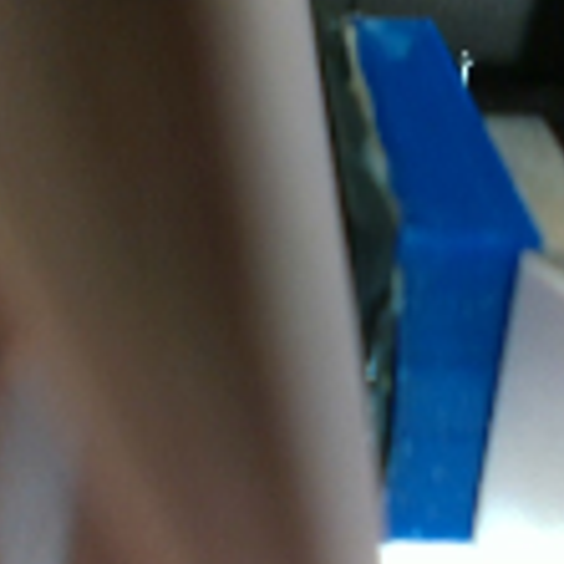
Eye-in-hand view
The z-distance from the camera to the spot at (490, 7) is 56.4 cm.
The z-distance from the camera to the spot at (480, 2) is 56.3 cm.
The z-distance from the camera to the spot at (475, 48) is 57.4 cm.
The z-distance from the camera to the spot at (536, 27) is 57.0 cm.
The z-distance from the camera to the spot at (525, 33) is 57.1 cm.
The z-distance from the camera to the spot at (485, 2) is 56.3 cm.
